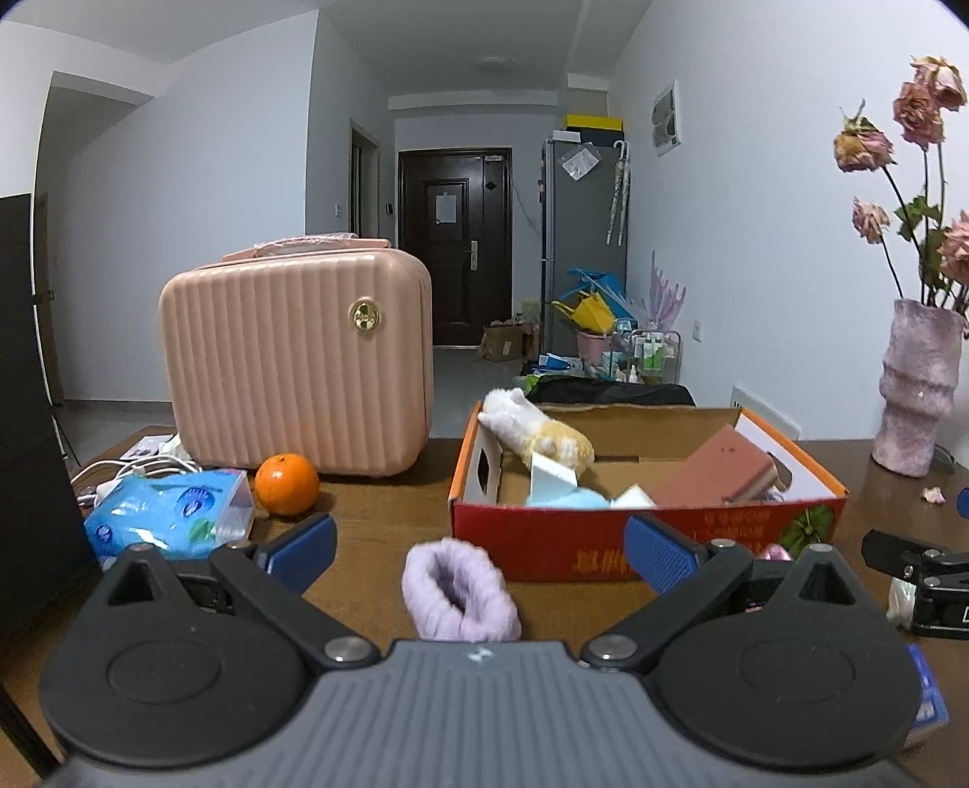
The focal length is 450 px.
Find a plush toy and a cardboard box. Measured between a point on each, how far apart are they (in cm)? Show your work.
Plush toy: at (519, 425), depth ≈ 45.0 cm
Cardboard box: at (539, 545), depth ≈ 30.8 cm
Gap in the image plane ≈ 7.9 cm
Depth gap = 45.0 - 30.8 = 14.2 cm
Straight-line distance = √(gap in the image plane² + depth gap²) = √(7.9² + 14.2²) = 16.2 cm
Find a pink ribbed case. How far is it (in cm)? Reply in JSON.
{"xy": [274, 359], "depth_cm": 42.2}
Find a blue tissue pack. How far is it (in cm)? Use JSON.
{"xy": [186, 515], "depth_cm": 29.5}
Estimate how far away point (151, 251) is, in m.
2.416
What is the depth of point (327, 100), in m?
2.397
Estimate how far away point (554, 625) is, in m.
0.279
